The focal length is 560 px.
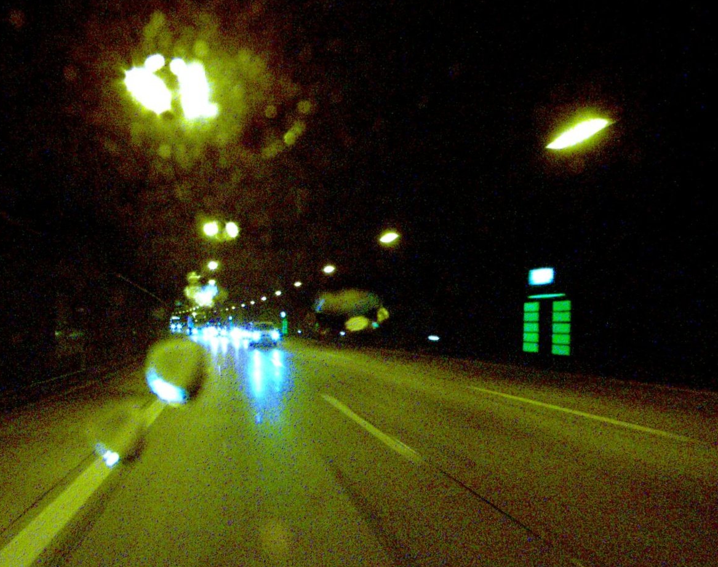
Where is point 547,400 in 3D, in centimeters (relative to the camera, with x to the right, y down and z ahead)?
(384, 249, 1293)

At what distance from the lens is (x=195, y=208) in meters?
15.6

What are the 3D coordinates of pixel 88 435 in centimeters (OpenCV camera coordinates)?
(-434, 243, 819)

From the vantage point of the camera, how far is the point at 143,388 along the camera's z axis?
15.0m

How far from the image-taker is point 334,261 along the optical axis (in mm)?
28696

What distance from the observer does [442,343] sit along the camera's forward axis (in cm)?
2962

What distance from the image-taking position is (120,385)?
15.7 meters

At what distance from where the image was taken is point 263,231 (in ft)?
64.7

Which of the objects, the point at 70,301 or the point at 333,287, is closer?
the point at 70,301

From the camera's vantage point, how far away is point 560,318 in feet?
66.1

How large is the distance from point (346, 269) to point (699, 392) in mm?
21206

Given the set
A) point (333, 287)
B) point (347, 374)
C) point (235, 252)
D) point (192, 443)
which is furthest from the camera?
point (333, 287)

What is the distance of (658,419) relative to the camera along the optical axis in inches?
417

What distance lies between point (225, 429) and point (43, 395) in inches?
266

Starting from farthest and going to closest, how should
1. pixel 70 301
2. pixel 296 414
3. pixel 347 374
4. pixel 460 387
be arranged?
pixel 347 374 > pixel 70 301 > pixel 460 387 > pixel 296 414

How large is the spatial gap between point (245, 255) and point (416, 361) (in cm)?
916

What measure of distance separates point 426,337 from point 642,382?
16.5 m

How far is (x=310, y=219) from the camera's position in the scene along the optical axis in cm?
1770

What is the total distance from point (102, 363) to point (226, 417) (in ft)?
45.3

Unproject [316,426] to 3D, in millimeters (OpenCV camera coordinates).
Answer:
(-736, 2373, 9302)

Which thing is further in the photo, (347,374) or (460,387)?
(347,374)

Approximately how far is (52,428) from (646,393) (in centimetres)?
1258
